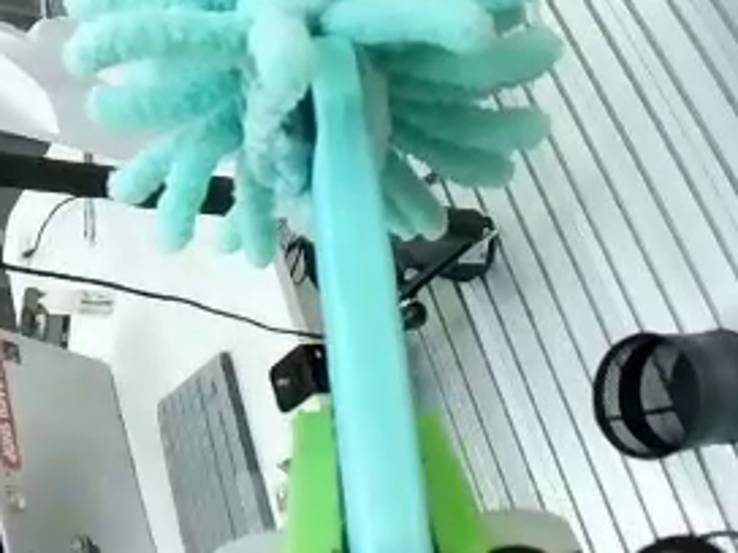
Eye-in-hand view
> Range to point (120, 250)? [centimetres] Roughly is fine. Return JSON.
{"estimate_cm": 108}
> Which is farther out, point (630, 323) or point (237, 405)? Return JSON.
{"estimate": "point (237, 405)"}
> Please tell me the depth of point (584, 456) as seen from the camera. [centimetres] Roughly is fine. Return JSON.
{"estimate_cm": 69}
